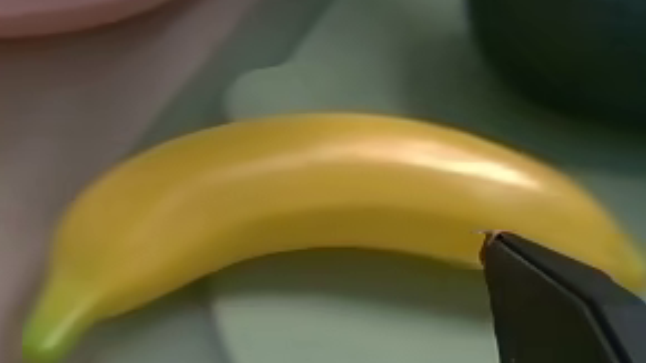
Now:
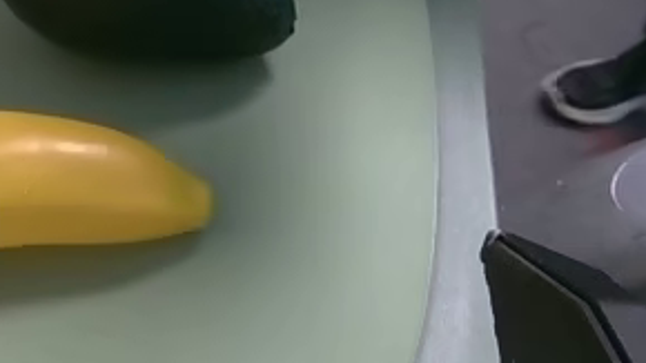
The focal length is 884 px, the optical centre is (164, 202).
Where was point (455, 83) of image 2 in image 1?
out of view
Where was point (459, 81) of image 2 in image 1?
out of view
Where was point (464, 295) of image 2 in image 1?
out of view
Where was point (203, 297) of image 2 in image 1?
hidden
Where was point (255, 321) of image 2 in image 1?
out of view
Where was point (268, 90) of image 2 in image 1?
out of view
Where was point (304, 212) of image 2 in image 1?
out of view
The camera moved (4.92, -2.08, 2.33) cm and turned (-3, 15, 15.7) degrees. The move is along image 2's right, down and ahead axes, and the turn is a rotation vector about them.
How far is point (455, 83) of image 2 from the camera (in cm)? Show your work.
Same point in image 1: out of view, so can't triangulate
Estimated depth ~ 27.6 cm
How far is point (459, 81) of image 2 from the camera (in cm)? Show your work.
Same point in image 1: out of view, so can't triangulate
Estimated depth ~ 27.7 cm
